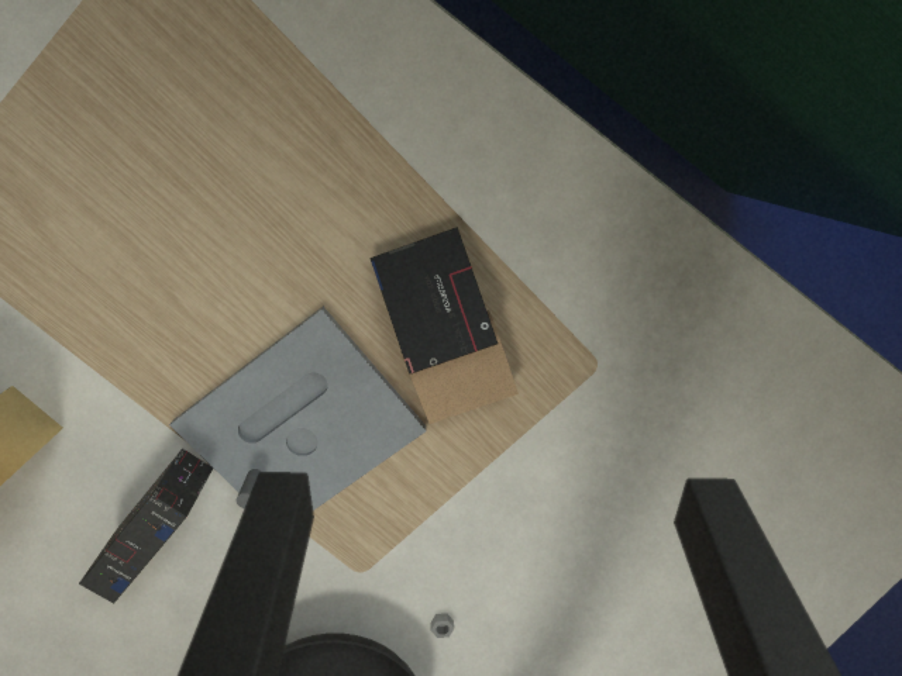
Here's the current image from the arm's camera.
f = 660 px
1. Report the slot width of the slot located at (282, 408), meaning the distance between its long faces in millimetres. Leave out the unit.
22
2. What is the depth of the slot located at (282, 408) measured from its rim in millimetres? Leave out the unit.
6
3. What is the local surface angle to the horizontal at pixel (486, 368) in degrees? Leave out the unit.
0
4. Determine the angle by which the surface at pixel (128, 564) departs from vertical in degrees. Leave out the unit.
90
